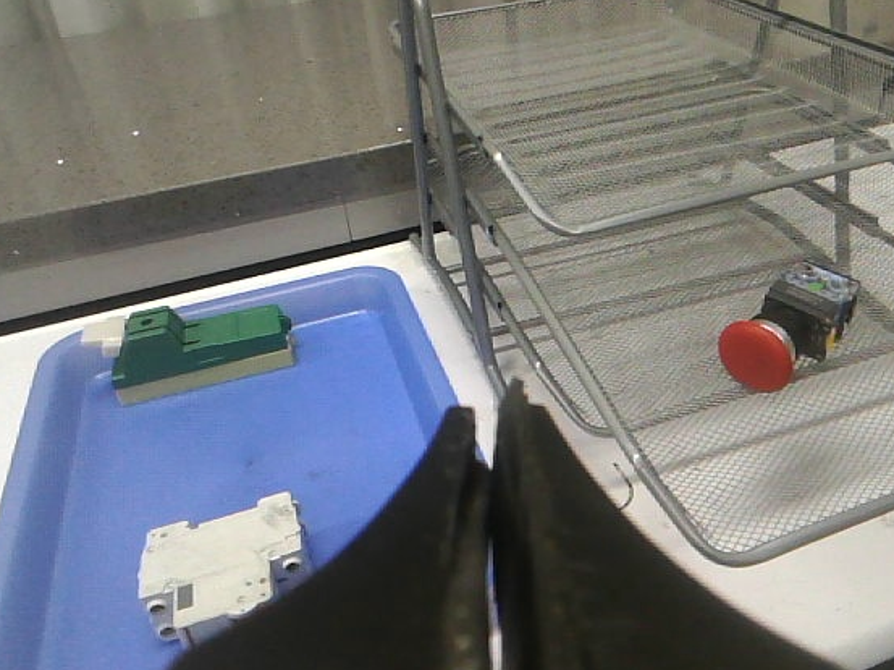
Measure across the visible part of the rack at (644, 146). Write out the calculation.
True span ~ 32.4 cm
Edge pixels: (439, 273), (883, 226)
Span in pixels = sqrt((883 - 439)**2 + (273 - 226)**2) = 446 px
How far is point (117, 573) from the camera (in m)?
0.430
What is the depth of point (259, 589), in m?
0.373
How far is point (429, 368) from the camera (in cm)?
51.4
